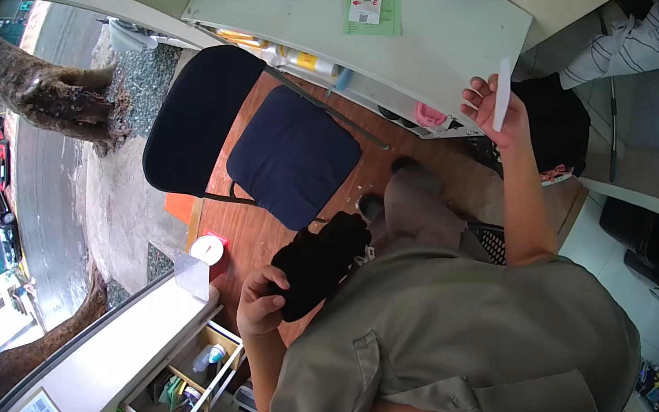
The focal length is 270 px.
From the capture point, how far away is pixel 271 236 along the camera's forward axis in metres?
1.36

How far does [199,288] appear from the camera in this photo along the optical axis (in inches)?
49.65

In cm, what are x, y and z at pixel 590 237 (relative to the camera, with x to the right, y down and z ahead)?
(154.1, 19.5, 103.5)

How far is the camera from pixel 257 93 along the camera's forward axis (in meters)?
1.20

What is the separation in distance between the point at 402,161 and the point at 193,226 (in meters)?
1.20

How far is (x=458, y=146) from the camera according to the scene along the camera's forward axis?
1102 millimetres

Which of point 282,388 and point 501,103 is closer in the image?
point 282,388

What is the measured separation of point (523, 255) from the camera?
0.988ft

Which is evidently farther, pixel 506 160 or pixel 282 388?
pixel 506 160

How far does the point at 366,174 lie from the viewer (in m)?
1.18

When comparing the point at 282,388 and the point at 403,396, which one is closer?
the point at 403,396

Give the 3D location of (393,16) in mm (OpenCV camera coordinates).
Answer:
(111, -351, 400)

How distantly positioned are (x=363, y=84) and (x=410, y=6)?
0.36 metres

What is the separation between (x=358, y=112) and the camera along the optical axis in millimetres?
1139

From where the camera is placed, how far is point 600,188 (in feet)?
3.10

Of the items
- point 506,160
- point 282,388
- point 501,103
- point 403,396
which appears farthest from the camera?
point 506,160

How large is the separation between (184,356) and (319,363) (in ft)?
4.83

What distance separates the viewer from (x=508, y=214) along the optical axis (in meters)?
0.33

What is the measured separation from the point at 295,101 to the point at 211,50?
1.182 feet

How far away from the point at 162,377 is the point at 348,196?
4.282 feet

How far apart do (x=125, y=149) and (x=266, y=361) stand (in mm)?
2328

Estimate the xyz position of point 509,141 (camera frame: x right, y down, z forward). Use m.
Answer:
(0.266, -0.097, 0.330)

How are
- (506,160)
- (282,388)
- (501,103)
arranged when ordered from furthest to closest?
(506,160) > (501,103) > (282,388)
